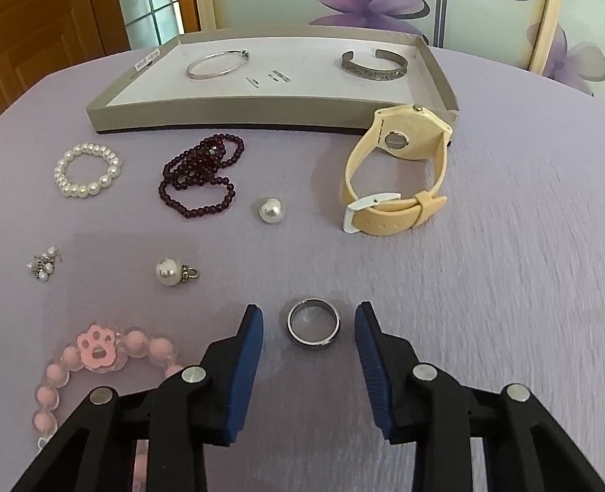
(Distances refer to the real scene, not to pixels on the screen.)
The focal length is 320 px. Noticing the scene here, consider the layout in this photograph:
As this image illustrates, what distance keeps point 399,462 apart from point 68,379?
5.76 inches

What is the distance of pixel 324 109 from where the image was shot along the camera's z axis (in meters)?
0.192

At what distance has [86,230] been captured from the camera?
0.165 metres

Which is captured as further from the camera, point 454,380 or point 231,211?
point 231,211

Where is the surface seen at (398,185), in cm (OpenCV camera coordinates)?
(5.6, -3.5, 17.6)

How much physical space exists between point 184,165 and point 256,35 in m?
0.238

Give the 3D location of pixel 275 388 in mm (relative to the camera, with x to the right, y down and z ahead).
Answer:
(-10, 55, 114)

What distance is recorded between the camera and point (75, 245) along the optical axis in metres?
0.159

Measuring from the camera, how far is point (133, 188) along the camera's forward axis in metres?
0.184

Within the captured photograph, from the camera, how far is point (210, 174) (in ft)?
0.592

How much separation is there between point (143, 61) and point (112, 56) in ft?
0.740

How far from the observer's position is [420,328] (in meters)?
0.126

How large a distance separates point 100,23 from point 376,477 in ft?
6.478

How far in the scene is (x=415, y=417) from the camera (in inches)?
2.66

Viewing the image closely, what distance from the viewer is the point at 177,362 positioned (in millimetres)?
118

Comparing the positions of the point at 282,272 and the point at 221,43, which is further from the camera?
the point at 221,43

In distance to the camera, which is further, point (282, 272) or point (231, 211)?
point (231, 211)
